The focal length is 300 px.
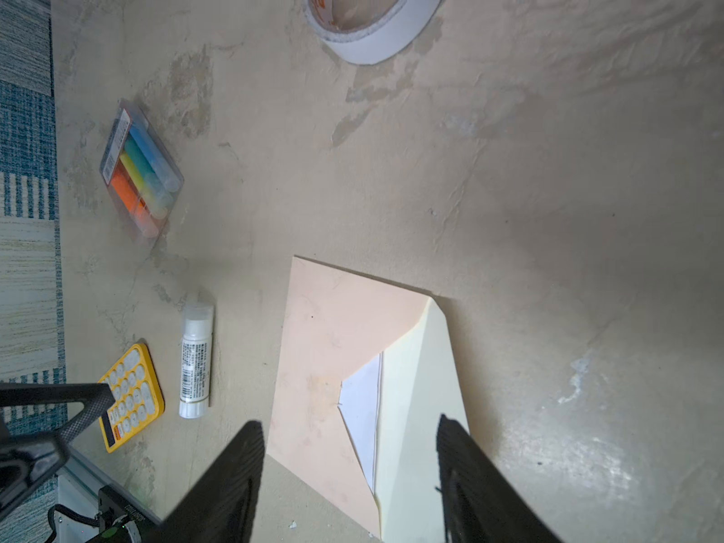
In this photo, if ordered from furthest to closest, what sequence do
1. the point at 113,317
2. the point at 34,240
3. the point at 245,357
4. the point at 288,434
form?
the point at 34,240
the point at 113,317
the point at 245,357
the point at 288,434

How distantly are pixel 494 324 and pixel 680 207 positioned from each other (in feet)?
0.292

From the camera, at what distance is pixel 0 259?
481mm

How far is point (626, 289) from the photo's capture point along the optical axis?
142mm

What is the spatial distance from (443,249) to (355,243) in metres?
0.060

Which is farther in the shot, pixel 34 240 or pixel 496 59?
pixel 34 240

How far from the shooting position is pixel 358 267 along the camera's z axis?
0.210 meters

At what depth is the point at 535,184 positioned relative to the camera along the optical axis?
157 mm

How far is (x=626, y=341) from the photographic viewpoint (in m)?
0.143

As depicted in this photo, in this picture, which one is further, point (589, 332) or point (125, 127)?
point (125, 127)

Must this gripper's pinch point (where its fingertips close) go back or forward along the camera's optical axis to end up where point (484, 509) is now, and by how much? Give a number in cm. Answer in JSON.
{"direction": "back", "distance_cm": 2.8}

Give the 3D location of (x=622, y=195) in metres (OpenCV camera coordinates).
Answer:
(0.117, -0.032, 0.141)

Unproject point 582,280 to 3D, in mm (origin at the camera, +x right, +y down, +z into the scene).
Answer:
(105, 4, 150)

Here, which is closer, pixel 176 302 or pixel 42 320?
pixel 176 302

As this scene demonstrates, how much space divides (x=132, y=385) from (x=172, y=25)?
0.377 meters

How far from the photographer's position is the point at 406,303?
0.632 feet

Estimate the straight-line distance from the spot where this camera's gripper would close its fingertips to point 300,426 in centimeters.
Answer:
16.5

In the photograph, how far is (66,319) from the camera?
0.490 metres

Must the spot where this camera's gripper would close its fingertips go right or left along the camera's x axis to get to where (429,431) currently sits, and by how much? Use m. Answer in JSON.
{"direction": "right", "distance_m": 0.045}

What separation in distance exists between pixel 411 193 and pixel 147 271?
32.9 centimetres

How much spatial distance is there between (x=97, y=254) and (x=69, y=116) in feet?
0.723

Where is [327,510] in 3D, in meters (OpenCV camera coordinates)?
(-0.027, 0.169, 0.232)

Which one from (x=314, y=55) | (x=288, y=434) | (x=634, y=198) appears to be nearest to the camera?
(x=634, y=198)

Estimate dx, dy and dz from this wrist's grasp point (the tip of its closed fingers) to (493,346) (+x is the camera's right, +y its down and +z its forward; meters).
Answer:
(0.076, -0.011, 0.076)

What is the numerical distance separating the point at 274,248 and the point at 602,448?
0.759ft

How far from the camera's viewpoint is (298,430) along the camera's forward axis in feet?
0.791

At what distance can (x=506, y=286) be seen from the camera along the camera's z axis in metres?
0.166
